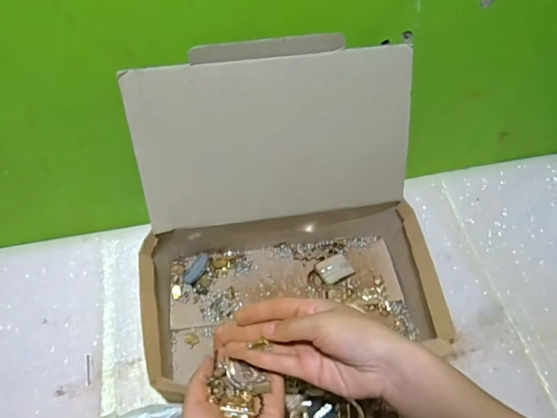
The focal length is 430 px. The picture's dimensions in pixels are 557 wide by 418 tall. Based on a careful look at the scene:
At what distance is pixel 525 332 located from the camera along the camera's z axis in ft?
1.848

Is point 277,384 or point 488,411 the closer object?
point 488,411

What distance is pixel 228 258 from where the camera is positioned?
616 millimetres

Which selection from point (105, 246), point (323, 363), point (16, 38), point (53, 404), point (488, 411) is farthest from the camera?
point (105, 246)

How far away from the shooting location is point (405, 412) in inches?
12.36

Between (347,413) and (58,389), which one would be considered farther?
(58,389)

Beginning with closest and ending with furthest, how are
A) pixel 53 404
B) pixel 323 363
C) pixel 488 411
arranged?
pixel 488 411
pixel 323 363
pixel 53 404

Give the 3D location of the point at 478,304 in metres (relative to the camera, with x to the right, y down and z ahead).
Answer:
(0.271, 0.129, 0.586)

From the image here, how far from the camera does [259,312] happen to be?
363 millimetres

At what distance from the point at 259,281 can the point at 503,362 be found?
32.6 centimetres

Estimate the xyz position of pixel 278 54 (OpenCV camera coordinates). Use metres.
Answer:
(0.000, -0.163, 0.454)

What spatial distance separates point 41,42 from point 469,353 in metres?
0.592

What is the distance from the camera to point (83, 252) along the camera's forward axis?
0.636 metres

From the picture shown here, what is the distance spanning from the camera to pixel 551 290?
594mm

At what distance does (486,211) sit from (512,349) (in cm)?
21.2

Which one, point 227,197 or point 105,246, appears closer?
point 227,197

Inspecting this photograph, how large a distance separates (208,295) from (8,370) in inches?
10.18

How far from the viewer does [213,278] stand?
23.53 inches

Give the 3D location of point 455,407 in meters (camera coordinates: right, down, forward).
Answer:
(0.123, 0.137, 0.299)

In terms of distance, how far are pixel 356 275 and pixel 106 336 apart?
0.342 m

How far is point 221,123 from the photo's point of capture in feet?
1.605

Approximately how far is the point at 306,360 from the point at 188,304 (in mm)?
269

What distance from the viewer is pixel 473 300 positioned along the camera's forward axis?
590 millimetres
